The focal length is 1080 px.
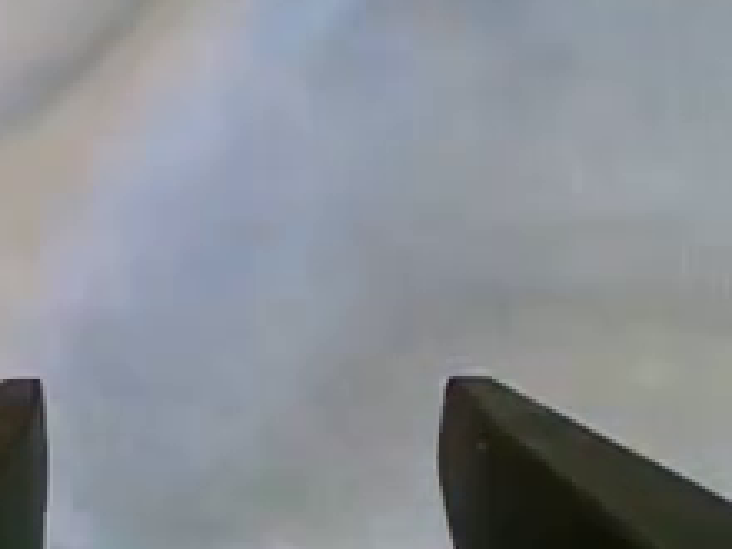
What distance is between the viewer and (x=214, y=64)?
27.6cm

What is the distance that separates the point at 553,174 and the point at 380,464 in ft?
0.257

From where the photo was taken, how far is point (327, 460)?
0.242 meters

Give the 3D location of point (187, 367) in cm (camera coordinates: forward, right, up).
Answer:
(25.1, -4.2, -2.2)

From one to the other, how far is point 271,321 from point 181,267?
0.026m

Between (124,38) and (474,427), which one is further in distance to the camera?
(124,38)

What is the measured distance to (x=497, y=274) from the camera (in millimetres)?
255

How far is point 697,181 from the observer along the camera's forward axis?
25.9cm

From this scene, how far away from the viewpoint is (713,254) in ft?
0.828

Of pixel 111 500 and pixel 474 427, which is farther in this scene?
pixel 111 500

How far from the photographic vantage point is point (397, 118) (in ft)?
0.889

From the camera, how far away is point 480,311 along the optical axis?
252mm

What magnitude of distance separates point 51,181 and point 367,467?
0.107 meters

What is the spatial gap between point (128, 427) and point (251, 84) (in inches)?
3.68

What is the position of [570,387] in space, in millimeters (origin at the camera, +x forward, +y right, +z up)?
(245, 42, -24)

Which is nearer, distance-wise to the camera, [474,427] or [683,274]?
[474,427]

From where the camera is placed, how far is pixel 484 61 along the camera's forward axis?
0.275 meters

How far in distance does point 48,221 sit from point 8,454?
7.53 inches

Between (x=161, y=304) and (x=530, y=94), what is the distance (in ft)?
0.334

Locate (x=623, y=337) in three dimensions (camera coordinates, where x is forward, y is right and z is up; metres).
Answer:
(0.247, 0.053, -0.014)

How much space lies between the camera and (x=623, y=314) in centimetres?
24.9
